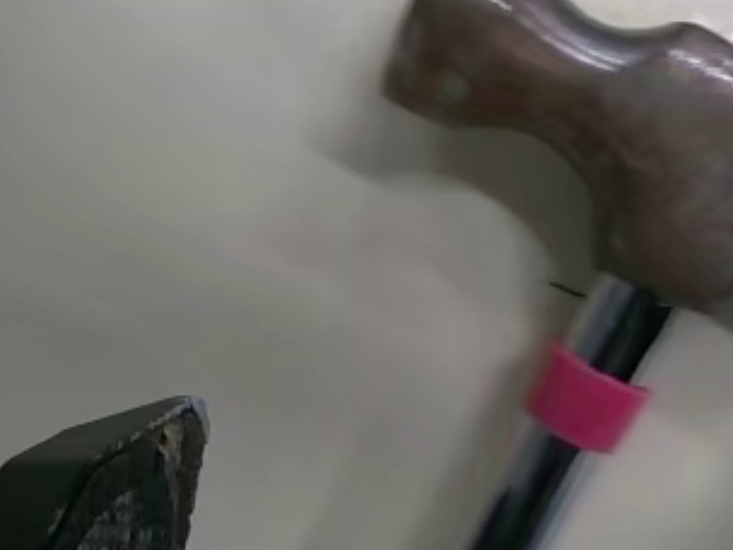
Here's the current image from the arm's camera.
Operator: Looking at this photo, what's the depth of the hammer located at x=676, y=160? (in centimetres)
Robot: The depth is 9.3 centimetres.
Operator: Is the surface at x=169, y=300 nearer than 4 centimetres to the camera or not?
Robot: No
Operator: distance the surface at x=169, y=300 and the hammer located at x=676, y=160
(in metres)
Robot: roughly 0.055 metres
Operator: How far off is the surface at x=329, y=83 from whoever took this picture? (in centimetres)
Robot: It's 10.1 centimetres away.
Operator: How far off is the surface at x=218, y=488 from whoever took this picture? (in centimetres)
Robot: 10.4 centimetres or so.
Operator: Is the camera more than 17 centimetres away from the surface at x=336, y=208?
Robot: No
